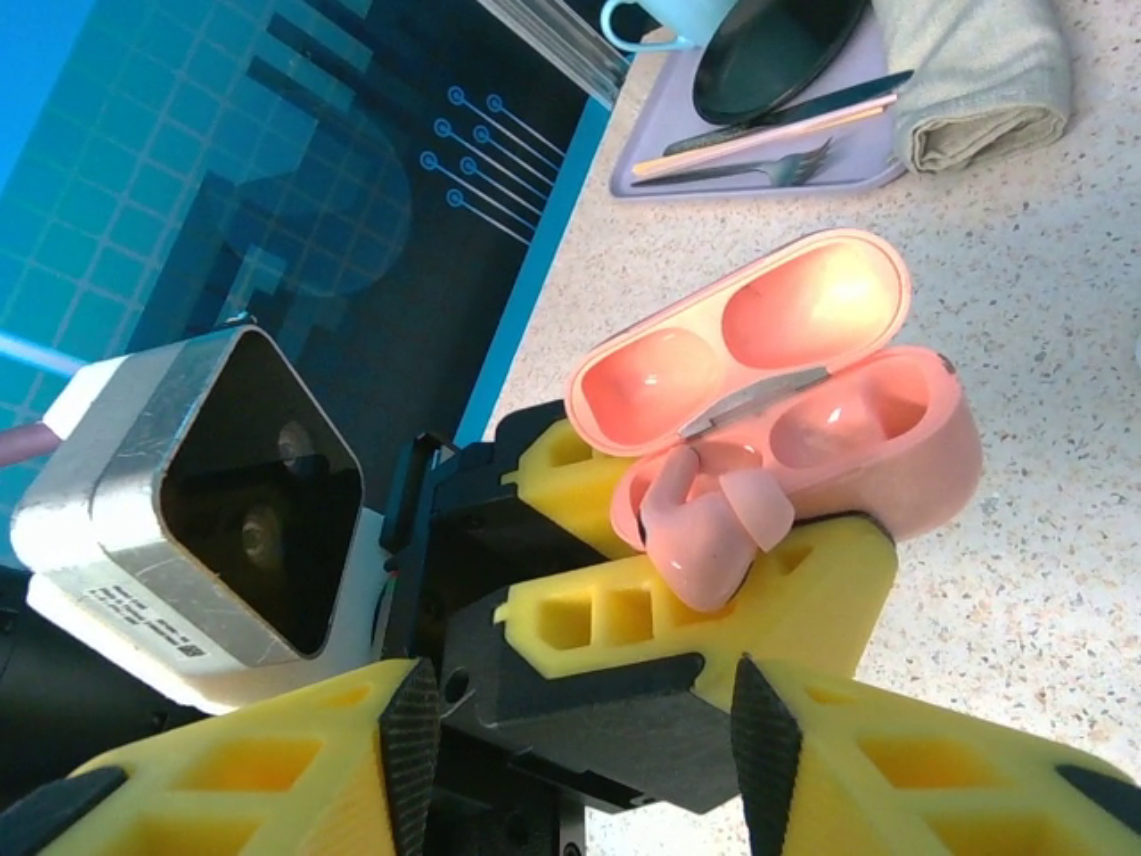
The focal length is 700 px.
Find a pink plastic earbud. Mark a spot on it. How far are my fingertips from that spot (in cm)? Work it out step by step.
Where the fingertips would meet: at (583, 694), depth ≈ 9.3 cm
Pink plastic earbud: at (703, 543), depth ≈ 10.1 cm
Forward = object depth − fingertip depth = 10.1 − 9.3 = 0.8 cm
Right of the fingertips ≈ 1.7 cm
Down from the fingertips ≈ -1.9 cm
Total distance = √(forward² + right² + down²) = √(0.8² + 1.7² + (-1.9)²) = 2.7 cm
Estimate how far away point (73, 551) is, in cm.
8.7
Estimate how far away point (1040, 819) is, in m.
0.06
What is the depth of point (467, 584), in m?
0.15
